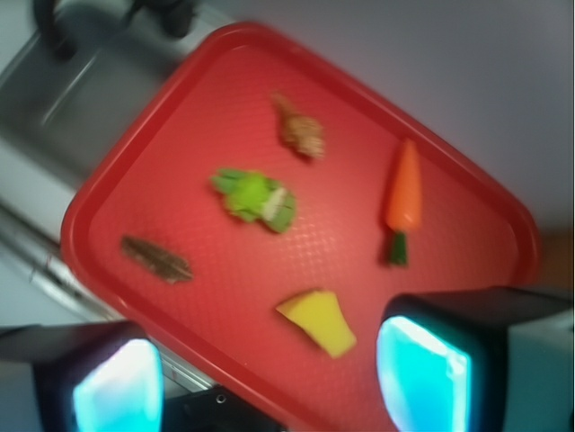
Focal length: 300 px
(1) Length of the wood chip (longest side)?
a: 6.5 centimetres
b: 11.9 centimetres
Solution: a
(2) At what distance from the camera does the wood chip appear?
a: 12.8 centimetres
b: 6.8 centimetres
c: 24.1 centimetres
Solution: c
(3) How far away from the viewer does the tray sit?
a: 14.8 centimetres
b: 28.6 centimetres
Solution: b
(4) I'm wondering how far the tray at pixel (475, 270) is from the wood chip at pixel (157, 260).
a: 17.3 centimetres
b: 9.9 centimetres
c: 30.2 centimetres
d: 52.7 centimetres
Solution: c
